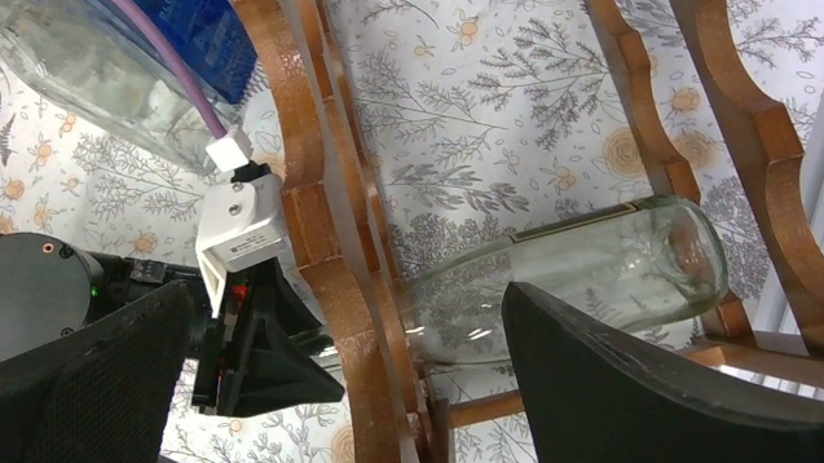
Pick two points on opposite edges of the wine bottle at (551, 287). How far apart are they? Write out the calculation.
Physical span ≈ 19.6 cm
Opposite edges: (413, 322), (722, 244)
Span in pixels = √((722 - 413)² + (322 - 244)²) = 319 px
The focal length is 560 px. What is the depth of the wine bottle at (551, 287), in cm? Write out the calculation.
Distance from the camera = focal length × physical span / span in pixels = 560 × 19.6 / 319 = 34.4 cm
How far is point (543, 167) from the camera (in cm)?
42.7
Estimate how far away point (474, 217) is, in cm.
43.1
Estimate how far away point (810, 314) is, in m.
0.269
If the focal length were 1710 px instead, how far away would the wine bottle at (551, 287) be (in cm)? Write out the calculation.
Distance from the camera = focal length × physical span / span in pixels = 1710 × 19.6 / 319 = 105.1 cm
